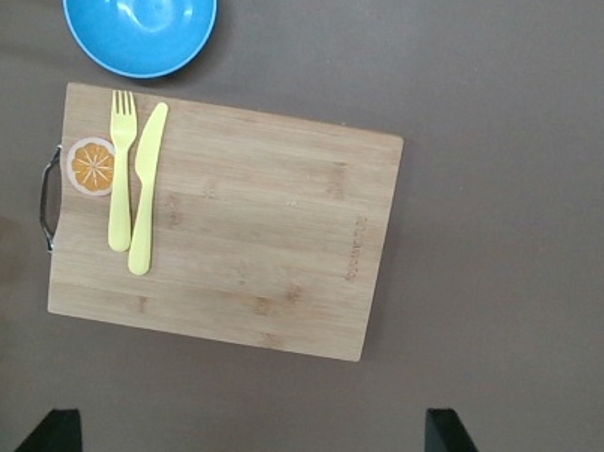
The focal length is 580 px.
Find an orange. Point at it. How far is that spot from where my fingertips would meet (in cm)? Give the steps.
Where the fingertips would meet: at (255, 421), depth ≈ 16.4 cm
Orange: at (92, 153), depth ≈ 56.8 cm
Ahead = object depth - fingertip depth = 56.8 - 16.4 = 40.4 cm
Right of the fingertips ≈ -18.4 cm
Down from the fingertips ≈ -10.9 cm
Distance = √(ahead² + right² + down²) = √(40.4² + (-18.4)² + (-10.9)²) = 45.7 cm
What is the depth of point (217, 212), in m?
0.581
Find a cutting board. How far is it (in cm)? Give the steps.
Position in the image: (272, 203)
Edges: (62, 197), (382, 250)
Size in the image = √((382 - 62)² + (250 - 197)²) = 324 px
Actual size ≈ 32.5 cm
Depth = focal length · actual size / size in the image = 580 · 32.5 / 324 = 58.2 cm
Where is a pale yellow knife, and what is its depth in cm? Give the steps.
Position in the image: (147, 150)
Edges: (135, 274), (154, 108)
Size in the image = √((154 - 135)² + (274 - 108)²) = 167 px
Actual size ≈ 16.7 cm
Depth = focal length · actual size / size in the image = 580 · 16.7 / 167 = 58.0 cm
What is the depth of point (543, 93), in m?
0.574
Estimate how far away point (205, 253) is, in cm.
58.9
